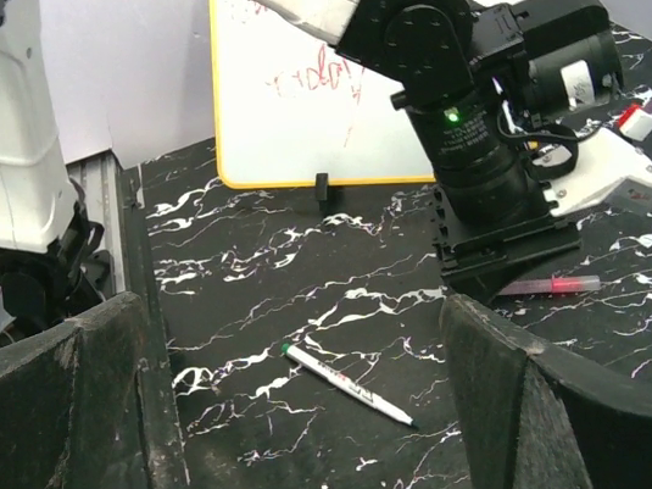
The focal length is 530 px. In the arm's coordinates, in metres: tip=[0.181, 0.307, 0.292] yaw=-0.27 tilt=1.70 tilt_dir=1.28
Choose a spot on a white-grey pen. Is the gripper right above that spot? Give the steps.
White-grey pen: pixel (368, 398)
Spot straight below the gripper: below the picture
Gap right in the picture ≈ 0.000 m
Gap up in the picture ≈ 0.126 m
Picture right, in the arm's axes = (cos(yaw), sin(yaw)) = (cos(-0.27), sin(-0.27)) = (0.964, -0.267)
Picture up, in the arm's axes = (-sin(yaw), cos(yaw)) = (0.267, 0.964)
Move = gap right × picture right + gap up × picture up = 0.000 × (0.964, -0.267) + 0.126 × (0.267, 0.964) = (0.034, 0.121) m
New position = tip + move = (0.181, 0.307) + (0.034, 0.121) = (0.215, 0.428) m
Length of the move = √(0.034² + 0.121²) = 0.126 m
Lined up (within 0.02 m)? 0.126 ≥ 0.02, so no
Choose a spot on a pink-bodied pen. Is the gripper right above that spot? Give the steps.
Pink-bodied pen: pixel (555, 285)
Spot straight below the gripper: below the picture
Gap right in the picture ≈ 0.170 m
Gap up in the picture ≈ 0.208 m
Picture right, in the arm's axes = (cos(yaw), sin(yaw)) = (cos(-0.27), sin(-0.27)) = (0.964, -0.267)
Picture up, in the arm's axes = (-sin(yaw), cos(yaw)) = (0.267, 0.964)
Move = gap right × picture right + gap up × picture up = 0.170 × (0.964, -0.267) + 0.208 × (0.267, 0.964) = (0.219, 0.155) m
New position = tip + move = (0.181, 0.307) + (0.219, 0.155) = (0.400, 0.462) m
Length of the move = √(0.219² + 0.155²) = 0.268 m
Lined up (within 0.02 m)? 0.268 ≥ 0.02, so no
